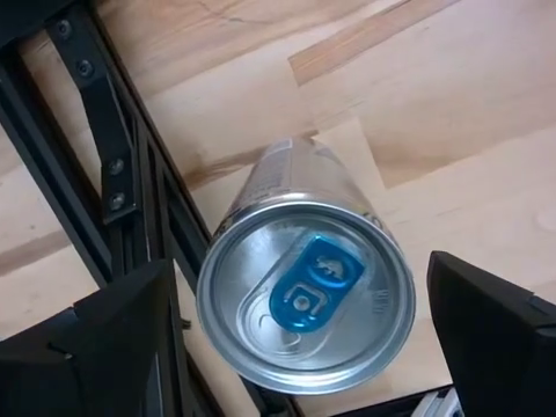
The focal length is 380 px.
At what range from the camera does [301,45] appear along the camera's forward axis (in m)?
0.199

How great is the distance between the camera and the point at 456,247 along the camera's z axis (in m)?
0.228

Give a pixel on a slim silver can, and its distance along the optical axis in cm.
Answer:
[319,232], 8.8 cm

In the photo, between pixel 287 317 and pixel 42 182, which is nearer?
pixel 287 317

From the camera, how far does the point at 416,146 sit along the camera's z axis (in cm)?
21.2

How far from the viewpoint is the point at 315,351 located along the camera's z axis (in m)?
0.094

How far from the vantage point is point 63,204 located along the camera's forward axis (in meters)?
0.207

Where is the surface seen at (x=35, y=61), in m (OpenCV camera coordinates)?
(-0.138, -0.083, 0.201)

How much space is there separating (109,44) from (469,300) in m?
0.203

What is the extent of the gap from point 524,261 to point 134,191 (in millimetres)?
221

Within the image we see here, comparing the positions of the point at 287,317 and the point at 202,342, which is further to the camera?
the point at 202,342

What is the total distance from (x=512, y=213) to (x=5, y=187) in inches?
11.91

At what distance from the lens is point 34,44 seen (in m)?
0.198

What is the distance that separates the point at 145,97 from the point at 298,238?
0.159 meters

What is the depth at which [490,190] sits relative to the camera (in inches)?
8.59

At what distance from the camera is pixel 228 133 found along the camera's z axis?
213 millimetres

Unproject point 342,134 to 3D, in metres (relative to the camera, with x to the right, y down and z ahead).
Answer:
(0.035, -0.041, 0.212)

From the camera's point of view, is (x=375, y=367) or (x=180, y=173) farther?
(x=180, y=173)
